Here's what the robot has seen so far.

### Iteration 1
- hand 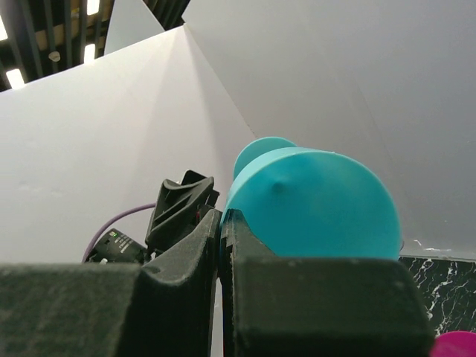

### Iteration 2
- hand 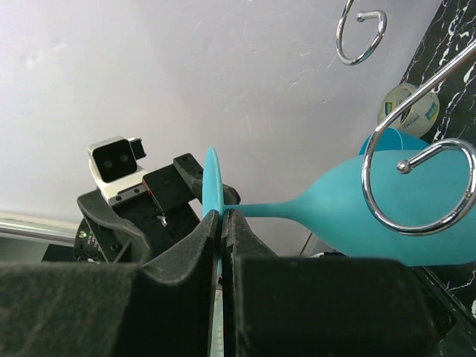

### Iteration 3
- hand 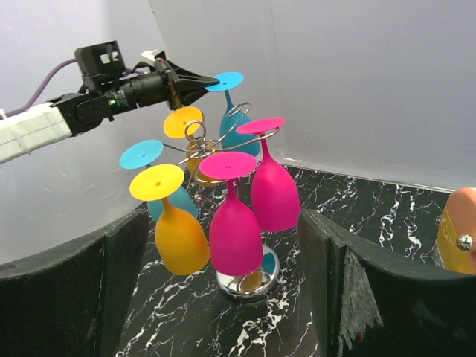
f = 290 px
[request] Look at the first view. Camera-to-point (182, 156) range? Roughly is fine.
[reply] It's roughly 903 mm from the lens.
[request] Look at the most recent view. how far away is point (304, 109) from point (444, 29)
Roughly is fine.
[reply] Looks like 354 mm.
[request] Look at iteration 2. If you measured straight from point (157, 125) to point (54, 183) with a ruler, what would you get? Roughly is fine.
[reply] ~284 mm
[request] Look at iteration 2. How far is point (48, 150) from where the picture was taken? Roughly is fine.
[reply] Close to 630 mm.
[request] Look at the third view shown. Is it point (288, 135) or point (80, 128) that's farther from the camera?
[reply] Point (288, 135) is the more distant one.
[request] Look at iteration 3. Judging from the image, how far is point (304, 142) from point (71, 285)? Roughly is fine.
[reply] Around 861 mm.
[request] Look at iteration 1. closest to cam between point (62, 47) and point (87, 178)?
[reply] Should be point (87, 178).
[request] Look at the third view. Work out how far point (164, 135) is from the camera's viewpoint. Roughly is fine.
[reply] About 1043 mm.
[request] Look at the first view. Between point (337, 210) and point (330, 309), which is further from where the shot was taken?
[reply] Point (337, 210) is further away.
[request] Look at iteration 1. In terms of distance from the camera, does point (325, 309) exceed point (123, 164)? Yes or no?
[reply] no
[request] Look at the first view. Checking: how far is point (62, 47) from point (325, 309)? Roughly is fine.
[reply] Approximately 3532 mm.
